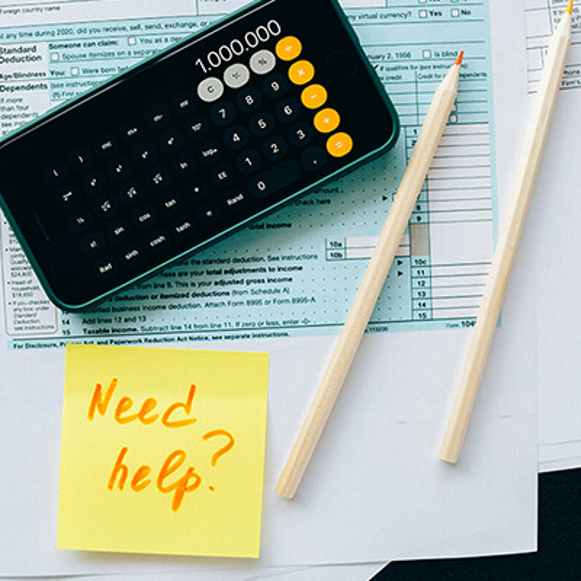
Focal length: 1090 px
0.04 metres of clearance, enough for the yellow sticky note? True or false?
False
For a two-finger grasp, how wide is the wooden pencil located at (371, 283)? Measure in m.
0.007 metres
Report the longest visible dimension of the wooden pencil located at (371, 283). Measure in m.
0.176 metres
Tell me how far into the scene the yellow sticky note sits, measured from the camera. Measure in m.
0.409 metres
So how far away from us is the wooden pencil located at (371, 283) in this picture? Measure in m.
0.403 metres
